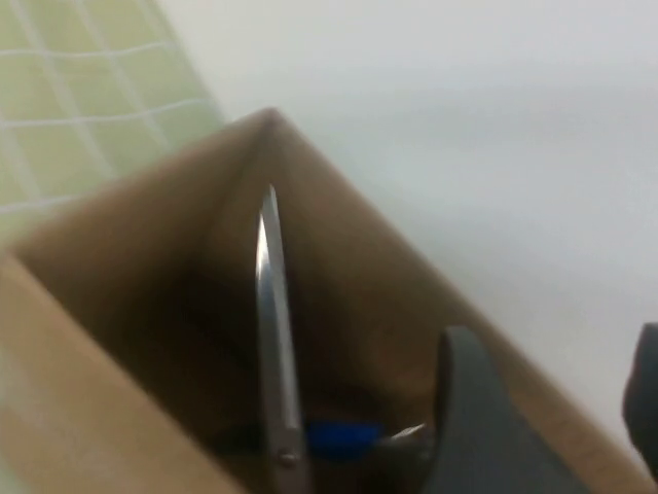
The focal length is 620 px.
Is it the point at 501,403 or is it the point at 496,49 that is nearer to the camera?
the point at 501,403

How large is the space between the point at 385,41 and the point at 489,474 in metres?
0.34

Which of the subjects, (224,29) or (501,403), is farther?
(224,29)

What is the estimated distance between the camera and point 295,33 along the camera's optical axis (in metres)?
0.39

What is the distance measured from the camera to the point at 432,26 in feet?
1.19

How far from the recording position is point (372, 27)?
37.4cm

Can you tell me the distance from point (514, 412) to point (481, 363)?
0.02m

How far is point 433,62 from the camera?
356 millimetres

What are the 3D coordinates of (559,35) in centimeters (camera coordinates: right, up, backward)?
(12.9, 11.8, -33.7)

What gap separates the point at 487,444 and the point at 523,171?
0.893ft

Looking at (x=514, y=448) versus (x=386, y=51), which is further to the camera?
(x=386, y=51)

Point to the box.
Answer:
(135, 310)

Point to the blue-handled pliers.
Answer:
(334, 442)

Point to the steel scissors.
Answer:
(275, 341)

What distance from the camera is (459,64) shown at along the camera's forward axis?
35.1cm

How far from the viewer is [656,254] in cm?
29.7

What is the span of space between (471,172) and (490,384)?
0.841 ft

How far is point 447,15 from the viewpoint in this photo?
14.21 inches

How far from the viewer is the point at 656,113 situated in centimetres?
31.1

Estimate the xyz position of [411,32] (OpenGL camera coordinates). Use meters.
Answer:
(0.054, 0.130, -0.365)
